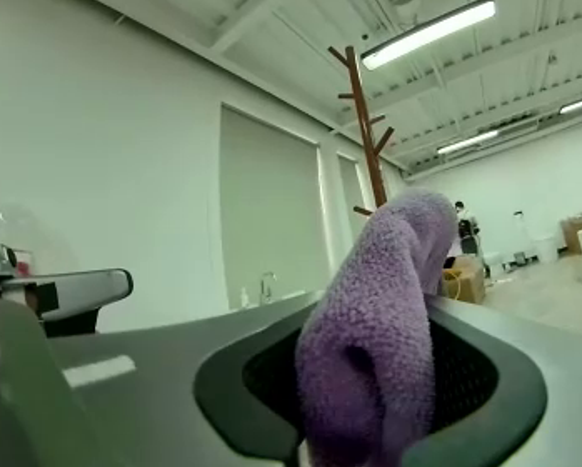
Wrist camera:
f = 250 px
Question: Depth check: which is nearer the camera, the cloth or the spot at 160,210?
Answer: the cloth

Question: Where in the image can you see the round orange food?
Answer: not in frame

